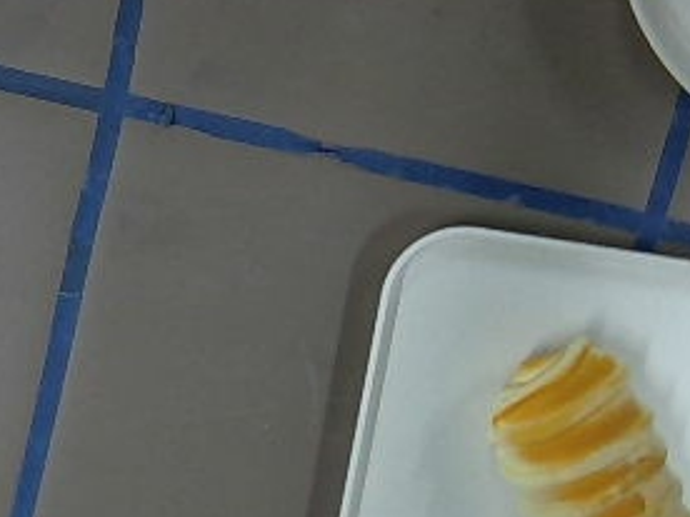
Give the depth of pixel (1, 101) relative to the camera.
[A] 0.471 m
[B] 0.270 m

A

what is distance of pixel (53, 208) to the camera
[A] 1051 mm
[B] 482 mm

B

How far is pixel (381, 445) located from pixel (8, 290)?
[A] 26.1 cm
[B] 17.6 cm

B

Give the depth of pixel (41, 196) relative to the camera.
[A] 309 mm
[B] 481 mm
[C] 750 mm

B

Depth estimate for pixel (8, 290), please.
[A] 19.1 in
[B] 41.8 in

A

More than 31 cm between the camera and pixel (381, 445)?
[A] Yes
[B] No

A

